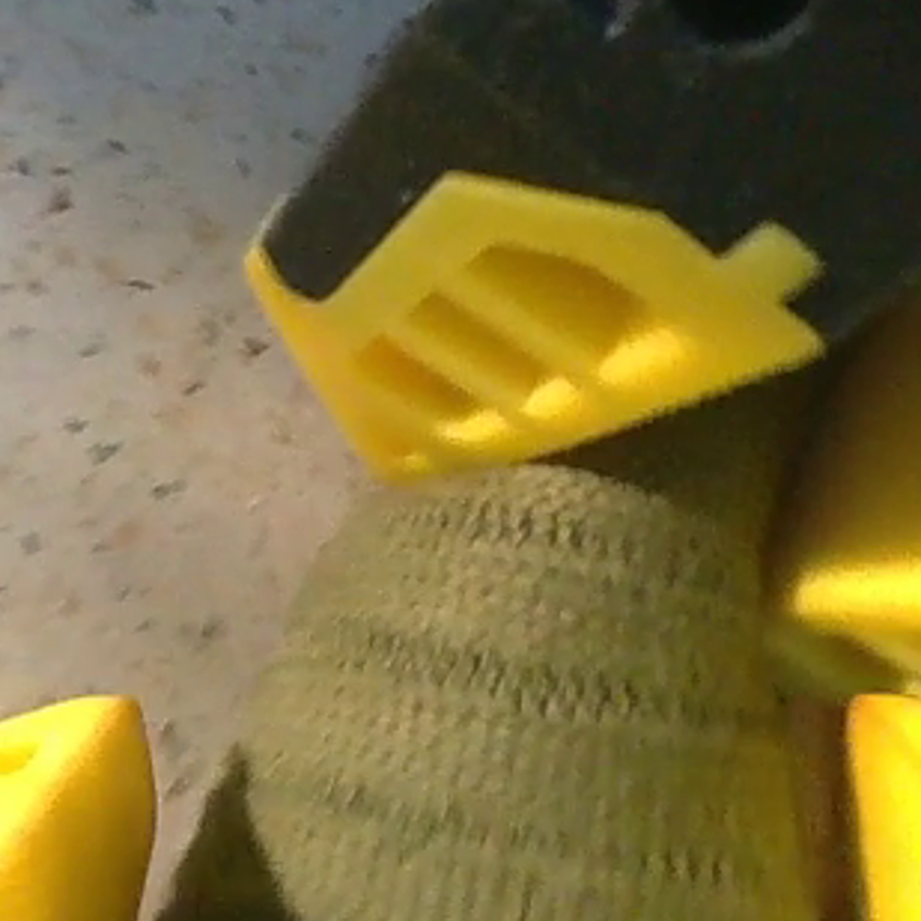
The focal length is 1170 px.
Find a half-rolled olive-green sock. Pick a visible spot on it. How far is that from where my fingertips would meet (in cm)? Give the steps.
Where the fingertips would meet: pixel (495, 758), depth ~ 9.3 cm
Half-rolled olive-green sock: pixel (505, 803), depth ~ 7.9 cm
Forward = object depth - fingertip depth = 7.9 - 9.3 = -1.4 cm
Right of the fingertips ~ 0.0 cm
Down from the fingertips ~ -0.2 cm
Total distance = sqrt(forward**2 + right**2 + down**2) = sqrt((-1.4)**2 + 0.0**2 + (-0.2)**2) = 1.4 cm
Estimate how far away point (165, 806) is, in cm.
11.2
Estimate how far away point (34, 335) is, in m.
0.116
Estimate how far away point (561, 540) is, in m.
0.085
